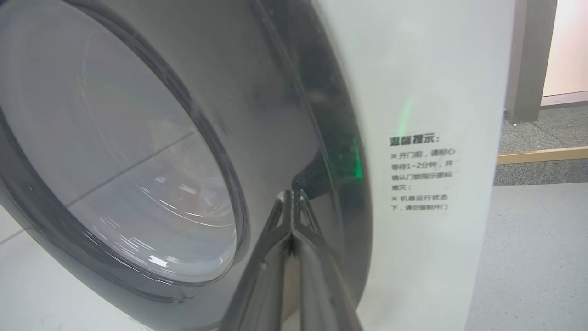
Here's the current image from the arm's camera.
the spot at x=521, y=194 to the spot at x=533, y=169 straight line (centimetres) = 14.8
the spot at x=544, y=210 to the spot at x=523, y=133 straight line (centimetres) = 26.9
the spot at x=516, y=299 to the spot at x=89, y=304 straight line (centimetres) = 122.5
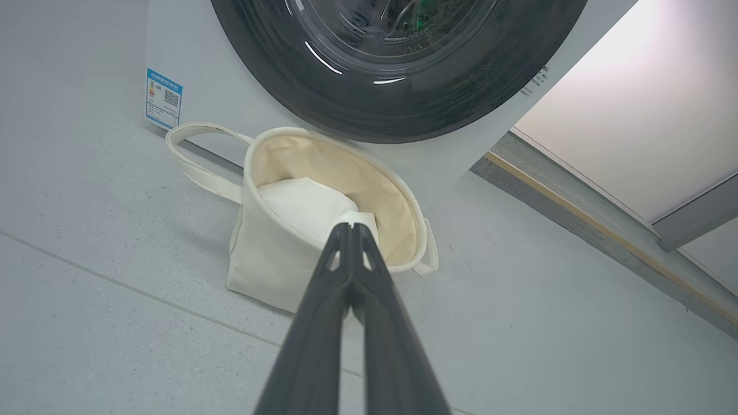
the basket near x=263, y=262 to the spot at x=241, y=271 straight line (centimetres) = 6.0
the spot at x=492, y=98 to the spot at x=638, y=22 straight line (centimetres) = 121.5
the spot at x=534, y=220 to the spot at x=432, y=328 straight line (centimetres) = 85.9
